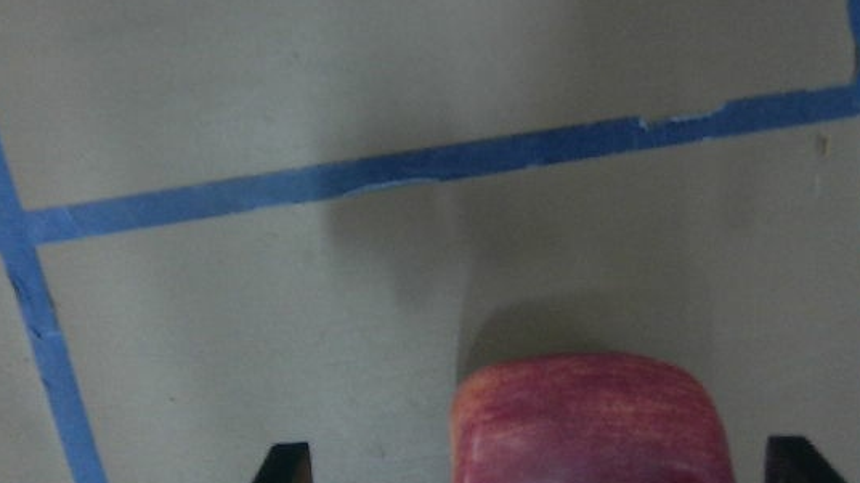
Prompt: Tell me the horizontal and vertical moves to align the end effector with the dark maroon apple near column 591, row 458.
Response: right by 1.3 cm; down by 0.1 cm

Prompt: what is distance of the dark maroon apple near column 591, row 458 to the camera
Response: approx. 16.1 cm

